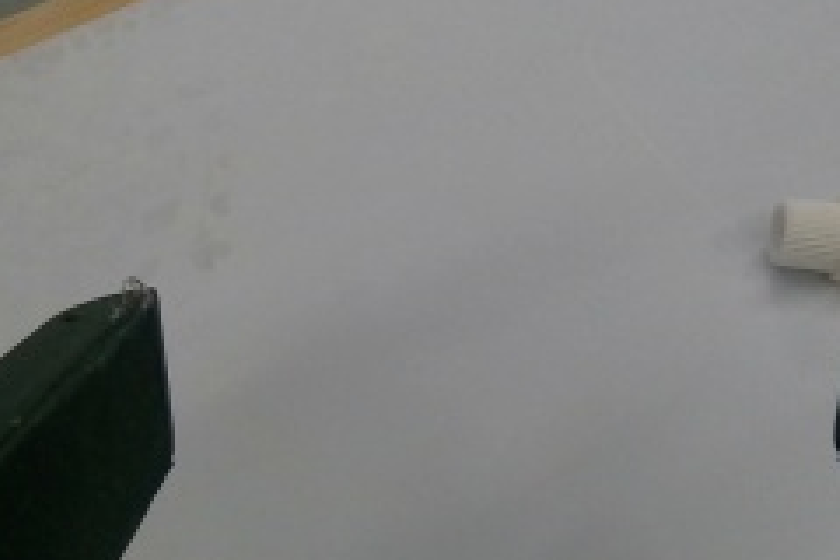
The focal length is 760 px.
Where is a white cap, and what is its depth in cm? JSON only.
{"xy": [820, 225], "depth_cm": 18.2}
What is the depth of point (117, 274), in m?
0.240
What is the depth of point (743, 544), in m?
0.156
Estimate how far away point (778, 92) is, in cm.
23.8
